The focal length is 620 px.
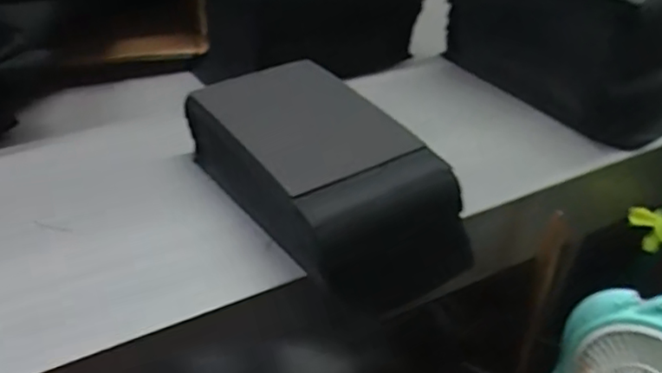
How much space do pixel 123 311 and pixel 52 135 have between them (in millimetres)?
301

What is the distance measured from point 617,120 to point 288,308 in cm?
50.0

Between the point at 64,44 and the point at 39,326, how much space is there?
35.7 centimetres

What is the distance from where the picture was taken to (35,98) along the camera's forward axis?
2.447 feet

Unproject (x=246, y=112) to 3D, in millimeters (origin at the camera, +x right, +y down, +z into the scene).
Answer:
(-84, -74, 612)

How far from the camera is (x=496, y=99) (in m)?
0.872

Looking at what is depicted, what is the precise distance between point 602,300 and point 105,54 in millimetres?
675

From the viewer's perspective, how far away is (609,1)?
0.687 metres

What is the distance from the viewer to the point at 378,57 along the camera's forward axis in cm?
91.0

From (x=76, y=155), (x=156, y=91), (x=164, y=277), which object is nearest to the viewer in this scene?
(x=164, y=277)

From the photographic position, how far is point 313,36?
83.0 centimetres

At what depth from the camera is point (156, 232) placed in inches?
23.31

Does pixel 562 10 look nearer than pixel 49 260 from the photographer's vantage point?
No

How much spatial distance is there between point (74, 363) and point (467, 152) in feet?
1.584

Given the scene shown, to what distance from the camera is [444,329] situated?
1.006 m

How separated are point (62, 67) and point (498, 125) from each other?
0.550 m

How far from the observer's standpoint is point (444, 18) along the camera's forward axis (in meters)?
0.897

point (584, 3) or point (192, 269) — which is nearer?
point (192, 269)

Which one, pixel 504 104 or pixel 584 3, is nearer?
pixel 584 3

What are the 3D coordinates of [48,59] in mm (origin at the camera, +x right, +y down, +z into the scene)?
(-322, -146, 705)

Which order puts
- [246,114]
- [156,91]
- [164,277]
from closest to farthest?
[164,277]
[246,114]
[156,91]

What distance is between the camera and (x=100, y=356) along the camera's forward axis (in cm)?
49.3

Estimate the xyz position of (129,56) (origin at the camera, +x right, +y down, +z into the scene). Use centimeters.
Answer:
(-26.0, -16.8, 79.7)
